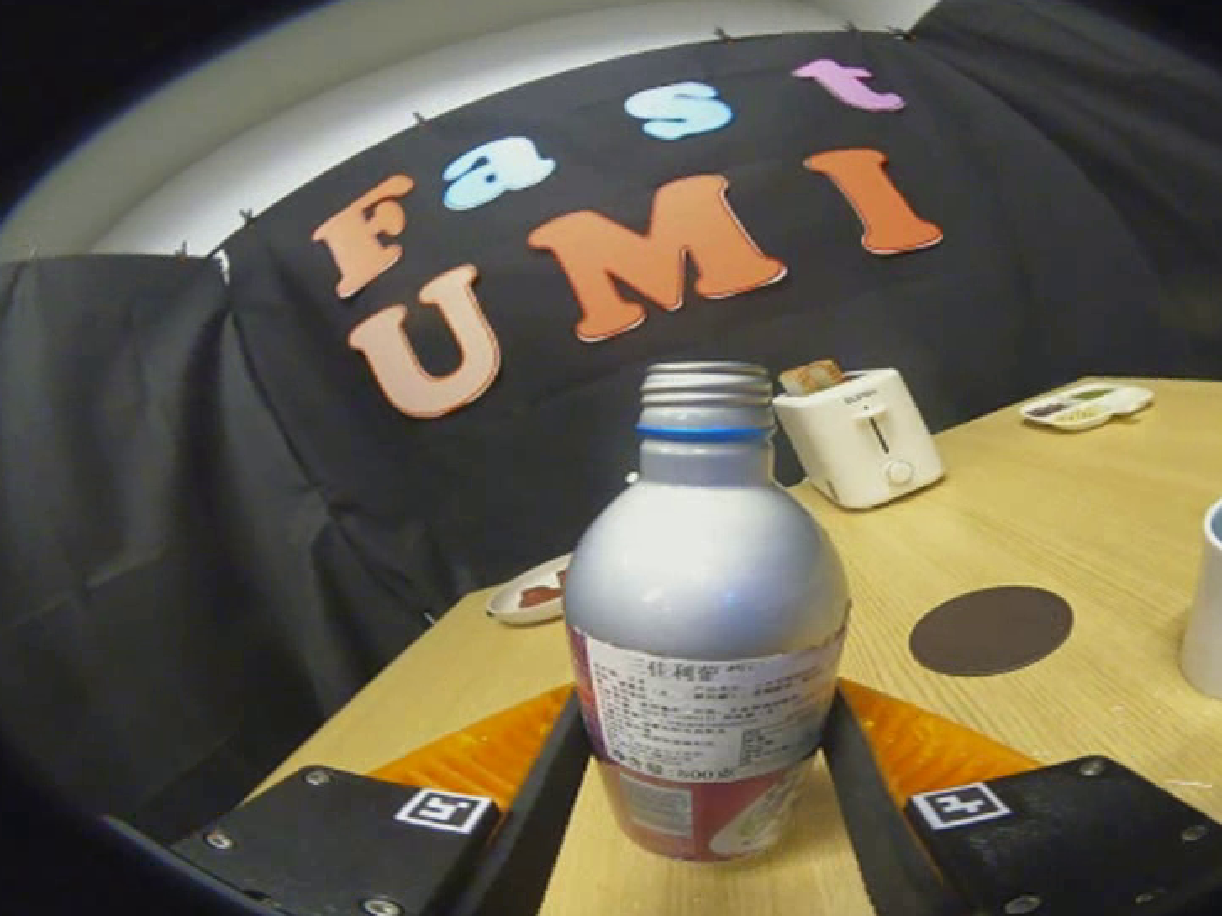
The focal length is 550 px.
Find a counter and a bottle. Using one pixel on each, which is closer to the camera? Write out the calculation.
Counter: pixel (1111, 508), depth ≈ 31.7 cm
Bottle: pixel (705, 627), depth ≈ 9.6 cm
Compare the depths: 9.6 < 31.7
Closer: bottle
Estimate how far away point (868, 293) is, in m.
0.83
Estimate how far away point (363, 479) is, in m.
0.98
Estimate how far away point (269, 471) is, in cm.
88.6
